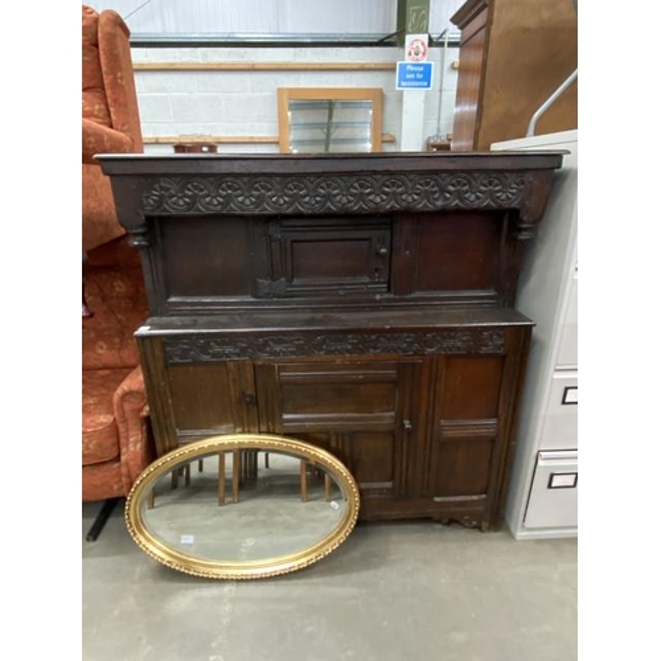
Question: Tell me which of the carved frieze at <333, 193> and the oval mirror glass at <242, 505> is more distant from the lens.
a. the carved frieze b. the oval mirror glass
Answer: b

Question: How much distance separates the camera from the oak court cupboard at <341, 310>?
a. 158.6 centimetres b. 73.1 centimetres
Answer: a

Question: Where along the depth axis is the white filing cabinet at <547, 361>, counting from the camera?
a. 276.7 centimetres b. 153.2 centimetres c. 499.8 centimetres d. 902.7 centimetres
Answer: b

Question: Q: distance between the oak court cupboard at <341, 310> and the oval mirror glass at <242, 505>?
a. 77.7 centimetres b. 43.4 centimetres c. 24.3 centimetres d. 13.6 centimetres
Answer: a

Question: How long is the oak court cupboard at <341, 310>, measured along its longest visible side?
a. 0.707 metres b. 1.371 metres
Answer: b

